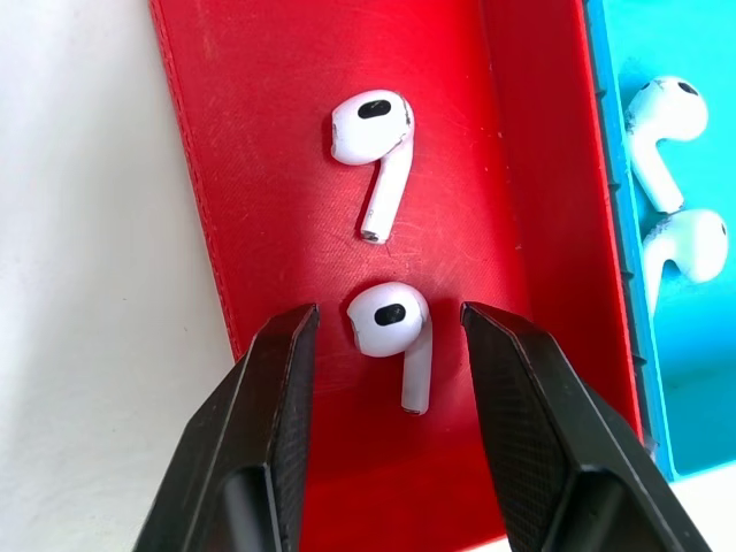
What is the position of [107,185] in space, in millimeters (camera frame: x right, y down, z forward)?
(-58, -20, 103)

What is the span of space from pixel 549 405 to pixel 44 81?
122 millimetres

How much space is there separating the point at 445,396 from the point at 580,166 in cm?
6.2

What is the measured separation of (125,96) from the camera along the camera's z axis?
102 mm

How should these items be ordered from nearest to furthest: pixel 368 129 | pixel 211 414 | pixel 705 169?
1. pixel 211 414
2. pixel 368 129
3. pixel 705 169

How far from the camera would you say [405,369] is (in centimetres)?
10.9

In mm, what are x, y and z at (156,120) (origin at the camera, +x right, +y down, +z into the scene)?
(-47, -35, 103)

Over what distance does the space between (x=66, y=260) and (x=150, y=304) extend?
21mm

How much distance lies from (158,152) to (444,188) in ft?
0.224

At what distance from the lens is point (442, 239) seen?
0.113 metres

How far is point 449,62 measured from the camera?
11.3 centimetres

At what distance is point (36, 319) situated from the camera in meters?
0.101

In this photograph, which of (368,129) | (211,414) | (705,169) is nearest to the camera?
(211,414)

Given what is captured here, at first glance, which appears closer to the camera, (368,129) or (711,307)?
(368,129)

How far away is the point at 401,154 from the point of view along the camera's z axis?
0.106 meters

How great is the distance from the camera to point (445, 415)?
113 mm

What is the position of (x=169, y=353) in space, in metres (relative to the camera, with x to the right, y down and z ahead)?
(-0.045, 0.018, 0.106)

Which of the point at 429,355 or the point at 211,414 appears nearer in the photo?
the point at 211,414

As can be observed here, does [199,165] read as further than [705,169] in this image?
No

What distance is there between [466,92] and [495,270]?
0.046m

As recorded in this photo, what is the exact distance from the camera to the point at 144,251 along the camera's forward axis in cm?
10.4

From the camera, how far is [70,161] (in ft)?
0.334

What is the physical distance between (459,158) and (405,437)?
0.231 feet
